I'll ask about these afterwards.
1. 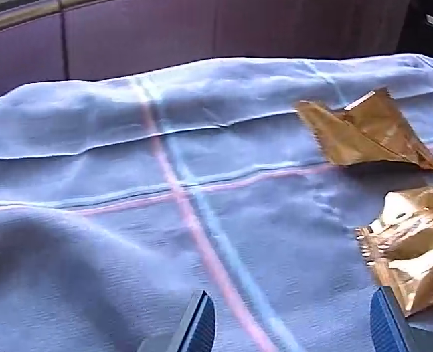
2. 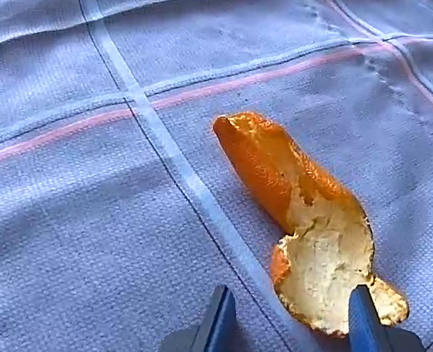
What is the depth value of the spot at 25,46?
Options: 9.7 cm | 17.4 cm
17.4 cm
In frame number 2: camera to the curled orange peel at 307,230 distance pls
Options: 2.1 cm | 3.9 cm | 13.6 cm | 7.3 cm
13.6 cm
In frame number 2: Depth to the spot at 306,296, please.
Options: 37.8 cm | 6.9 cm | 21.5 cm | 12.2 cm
12.2 cm
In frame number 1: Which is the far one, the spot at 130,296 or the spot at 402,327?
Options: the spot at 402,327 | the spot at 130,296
the spot at 130,296
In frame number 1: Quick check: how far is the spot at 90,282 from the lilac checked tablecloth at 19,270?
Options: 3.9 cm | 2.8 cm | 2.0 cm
3.9 cm
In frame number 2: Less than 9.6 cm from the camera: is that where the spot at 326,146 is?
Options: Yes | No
No
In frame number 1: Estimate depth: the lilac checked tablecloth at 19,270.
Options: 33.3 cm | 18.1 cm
18.1 cm
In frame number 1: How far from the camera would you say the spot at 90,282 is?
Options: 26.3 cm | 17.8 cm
17.8 cm
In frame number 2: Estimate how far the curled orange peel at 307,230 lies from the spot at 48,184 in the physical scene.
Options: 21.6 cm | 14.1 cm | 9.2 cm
9.2 cm
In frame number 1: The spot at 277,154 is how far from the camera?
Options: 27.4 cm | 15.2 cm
27.4 cm
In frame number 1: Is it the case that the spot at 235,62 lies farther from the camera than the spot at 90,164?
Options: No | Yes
Yes
